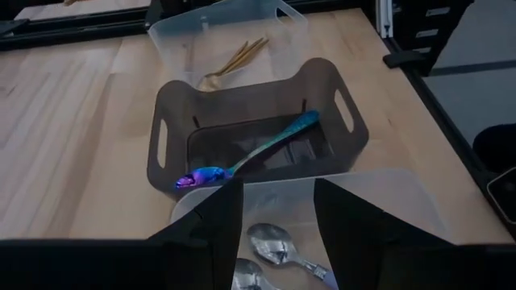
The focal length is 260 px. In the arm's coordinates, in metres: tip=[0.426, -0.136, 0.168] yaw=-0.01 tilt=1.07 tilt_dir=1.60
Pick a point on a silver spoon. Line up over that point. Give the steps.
Silver spoon: at (271, 242)
Where the gripper would land: (284, 289)
Gap right in the picture: about -0.010 m
Gap up in the picture: about 0.041 m
Picture right, in the arm's axes = (cos(yaw), sin(yaw)) = (cos(-0.01), sin(-0.01)) = (1.000, -0.010)
Picture up, in the arm's axes = (-sin(yaw), cos(yaw)) = (0.010, 1.000)
Move = gap right * picture right + gap up * picture up = -0.010 * (1.000, -0.010) + 0.041 * (0.010, 1.000) = (-0.010, 0.041) m
Goal = tip + move = (0.426, -0.136) + (-0.010, 0.041) = (0.416, -0.095) m
Distance to move = sqrt((-0.010)^2 + 0.041^2) = 0.042 m
Already lined up (within 0.02 m)? 0.042 >= 0.02, so no
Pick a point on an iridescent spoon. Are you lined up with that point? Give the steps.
Iridescent spoon: at (205, 176)
Where the gripper would land: (284, 289)
Gap right in the picture: about -0.074 m
Gap up in the picture: about 0.093 m
Picture right, in the arm's axes = (cos(yaw), sin(yaw)) = (cos(-0.01), sin(-0.01)) = (1.000, -0.010)
Picture up, in the arm's axes = (-sin(yaw), cos(yaw)) = (0.010, 1.000)
Move = gap right * picture right + gap up * picture up = -0.074 * (1.000, -0.010) + 0.093 * (0.010, 1.000) = (-0.073, 0.094) m
Goal = tip + move = (0.426, -0.136) + (-0.073, 0.094) = (0.353, -0.042) m
Distance to move = sqrt((-0.073)^2 + 0.094^2) = 0.119 m
Lined up (within 0.02 m)? 0.119 >= 0.02, so no
